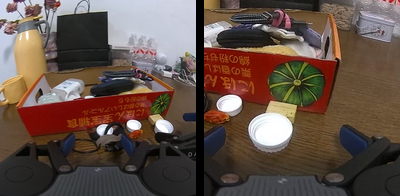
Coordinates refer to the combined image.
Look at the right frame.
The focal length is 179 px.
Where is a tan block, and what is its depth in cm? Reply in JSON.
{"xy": [281, 110], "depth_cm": 18.9}
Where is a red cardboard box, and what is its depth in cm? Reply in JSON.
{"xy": [226, 68], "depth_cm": 18.9}
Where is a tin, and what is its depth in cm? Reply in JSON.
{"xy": [375, 28], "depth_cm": 43.1}
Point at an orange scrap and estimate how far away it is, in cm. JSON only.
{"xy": [214, 116], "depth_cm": 17.9}
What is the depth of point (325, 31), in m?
0.349
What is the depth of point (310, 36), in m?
0.231
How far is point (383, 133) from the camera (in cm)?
17.6
